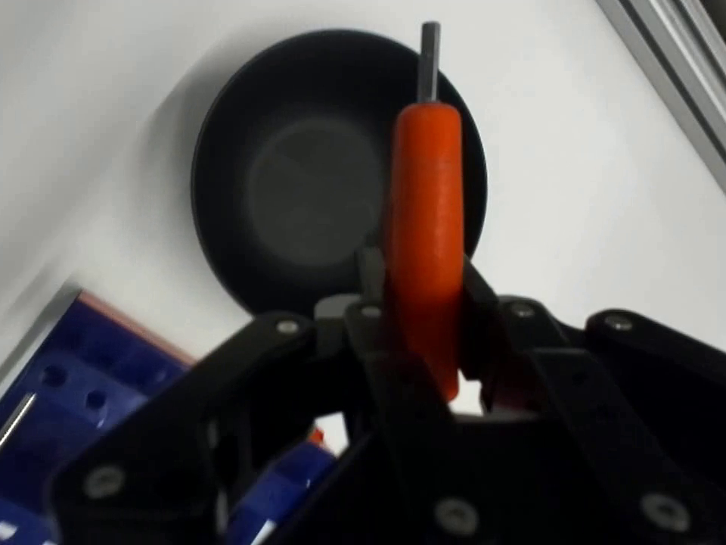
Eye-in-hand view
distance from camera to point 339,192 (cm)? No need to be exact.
39cm.

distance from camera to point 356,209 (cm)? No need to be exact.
39cm.

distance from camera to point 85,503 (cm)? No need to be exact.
7cm.

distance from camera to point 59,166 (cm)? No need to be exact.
31cm.

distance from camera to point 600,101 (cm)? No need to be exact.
49cm.

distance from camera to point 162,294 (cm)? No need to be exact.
35cm.

